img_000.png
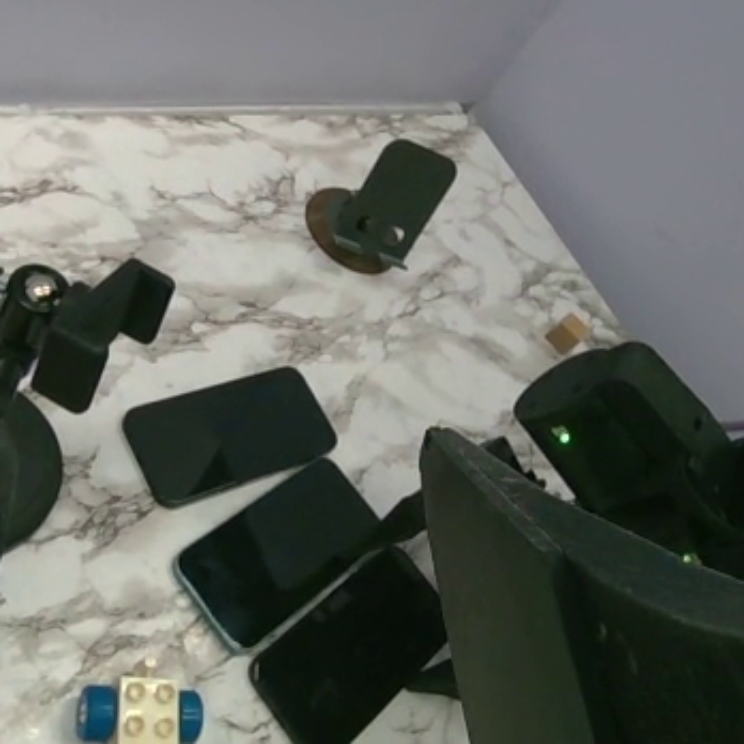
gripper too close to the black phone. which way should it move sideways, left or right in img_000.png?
left

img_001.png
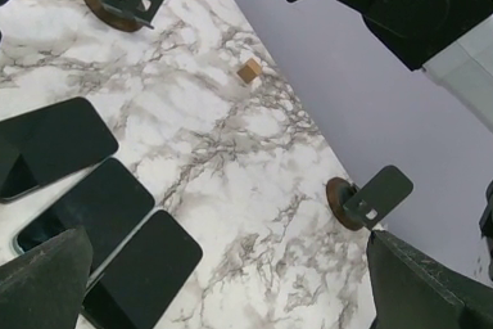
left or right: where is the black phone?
left

